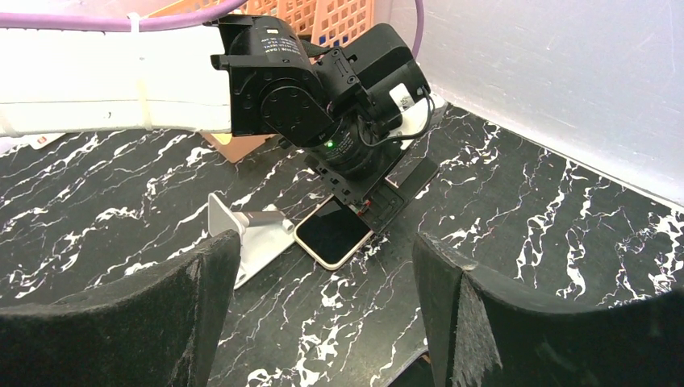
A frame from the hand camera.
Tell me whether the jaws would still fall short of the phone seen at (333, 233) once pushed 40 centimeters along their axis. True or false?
False

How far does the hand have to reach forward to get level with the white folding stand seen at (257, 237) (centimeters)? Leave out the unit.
16.9

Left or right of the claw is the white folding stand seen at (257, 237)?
left

